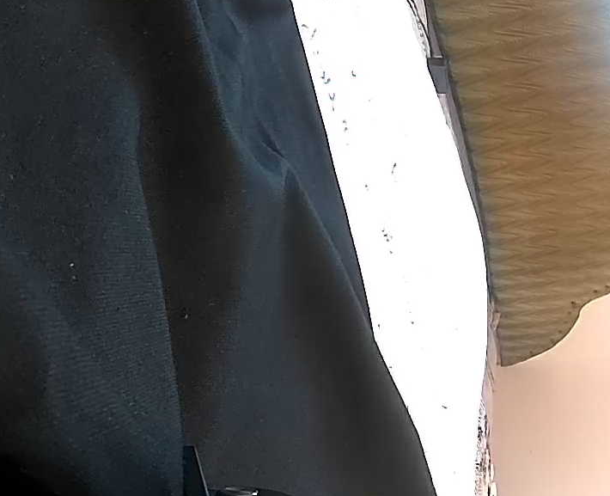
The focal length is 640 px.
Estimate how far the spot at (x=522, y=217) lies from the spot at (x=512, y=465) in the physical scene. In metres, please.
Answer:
about 0.981 metres
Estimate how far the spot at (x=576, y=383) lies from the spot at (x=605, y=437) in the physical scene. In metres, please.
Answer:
about 0.257 metres
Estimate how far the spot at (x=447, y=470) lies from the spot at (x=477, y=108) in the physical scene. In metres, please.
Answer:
about 1.298 metres
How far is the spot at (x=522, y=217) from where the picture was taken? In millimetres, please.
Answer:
about 1928 millimetres
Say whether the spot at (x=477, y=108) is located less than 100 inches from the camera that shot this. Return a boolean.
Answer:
true
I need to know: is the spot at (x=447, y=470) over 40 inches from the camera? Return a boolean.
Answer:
false
